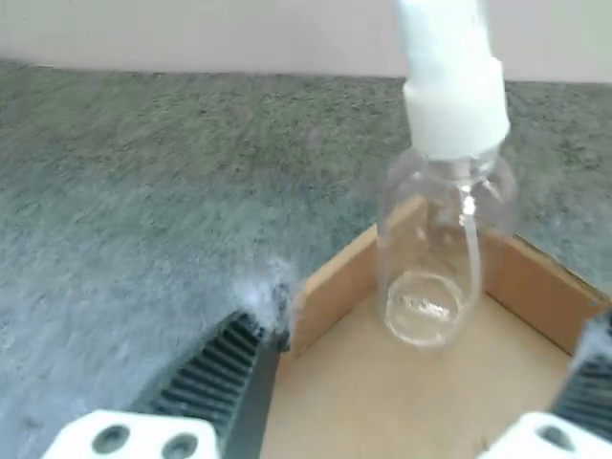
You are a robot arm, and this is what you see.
Q: Compare the depth of pixel x=261, y=150 and pixel x=325, y=237; which is closer to the camera?
A: Pixel x=325, y=237
Q: Of the two, pixel x=483, y=428 and pixel x=193, y=312, which is closest to the camera?
A: Pixel x=483, y=428
Q: is pixel x=532, y=175 behind pixel x=108, y=149 depth-wise
A: No
